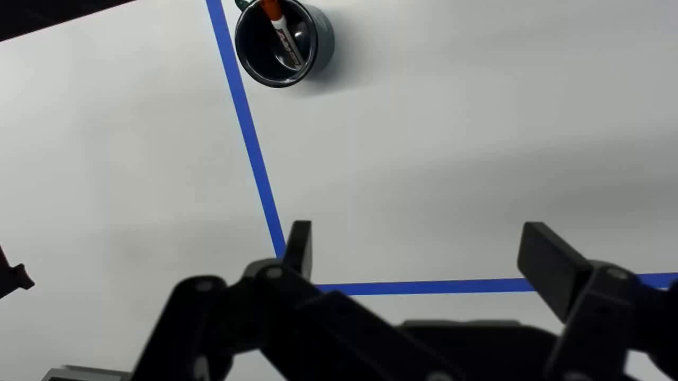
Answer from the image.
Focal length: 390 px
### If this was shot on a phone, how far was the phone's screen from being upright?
roughly 64°

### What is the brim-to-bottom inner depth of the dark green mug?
roughly 8.0 cm

